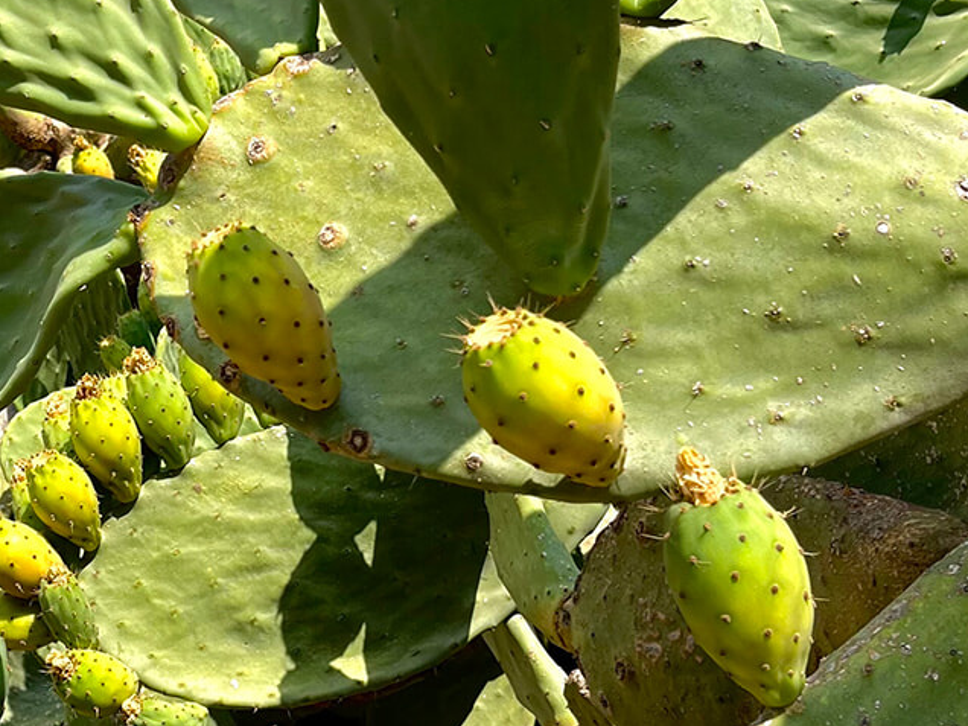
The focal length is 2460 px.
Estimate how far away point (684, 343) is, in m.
0.855
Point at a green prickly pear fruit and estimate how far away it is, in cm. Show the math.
Position in the image: (740, 582)
Edges: (687, 451), (789, 702)
Span in the image = √((789 - 687)² + (702 - 451)²) = 271 px
Physical span ≈ 8.3 cm
Depth = focal length · physical span / span in the image = 2460 · 8.3 / 271 = 75.3 cm
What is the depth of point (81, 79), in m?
1.140
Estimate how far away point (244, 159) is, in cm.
96.7
